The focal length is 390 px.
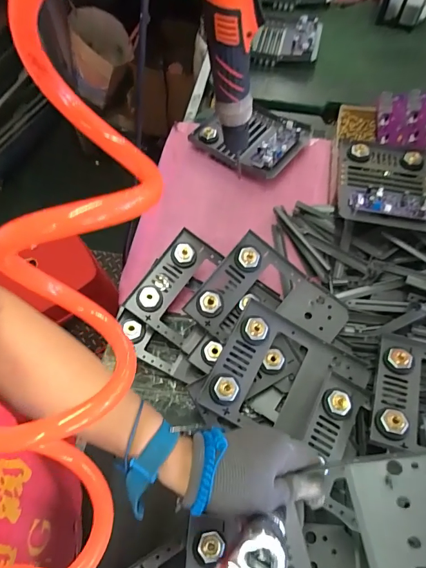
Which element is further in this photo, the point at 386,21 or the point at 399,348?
the point at 386,21

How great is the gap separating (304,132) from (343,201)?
210 millimetres

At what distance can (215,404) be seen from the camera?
0.451m

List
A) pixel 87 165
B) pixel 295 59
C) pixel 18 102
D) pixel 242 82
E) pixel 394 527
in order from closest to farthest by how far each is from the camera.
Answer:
1. pixel 394 527
2. pixel 242 82
3. pixel 295 59
4. pixel 18 102
5. pixel 87 165

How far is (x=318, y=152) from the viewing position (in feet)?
2.476

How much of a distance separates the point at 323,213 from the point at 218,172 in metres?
0.214

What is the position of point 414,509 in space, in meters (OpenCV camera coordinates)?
(0.166, 0.187, 0.302)

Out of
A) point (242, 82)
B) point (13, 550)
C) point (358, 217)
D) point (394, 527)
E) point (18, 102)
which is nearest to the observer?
point (13, 550)

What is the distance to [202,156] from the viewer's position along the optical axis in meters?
0.768

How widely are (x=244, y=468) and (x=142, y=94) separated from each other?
5.248 feet

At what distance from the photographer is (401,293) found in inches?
21.94

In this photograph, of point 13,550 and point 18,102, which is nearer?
point 13,550

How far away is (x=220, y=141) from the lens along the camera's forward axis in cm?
77.3

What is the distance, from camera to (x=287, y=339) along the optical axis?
515 mm

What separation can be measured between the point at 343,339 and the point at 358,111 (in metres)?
0.440

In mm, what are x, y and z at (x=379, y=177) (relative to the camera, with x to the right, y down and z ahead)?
(262, -164, 626)

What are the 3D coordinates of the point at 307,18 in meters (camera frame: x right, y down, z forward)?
(0.210, -0.580, 0.915)

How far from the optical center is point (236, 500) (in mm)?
285

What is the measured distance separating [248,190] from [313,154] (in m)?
0.147

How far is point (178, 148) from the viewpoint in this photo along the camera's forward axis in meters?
0.795

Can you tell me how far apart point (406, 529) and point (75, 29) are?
1.775 m

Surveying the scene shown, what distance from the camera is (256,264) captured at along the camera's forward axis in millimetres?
550

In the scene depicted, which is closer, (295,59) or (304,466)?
(304,466)
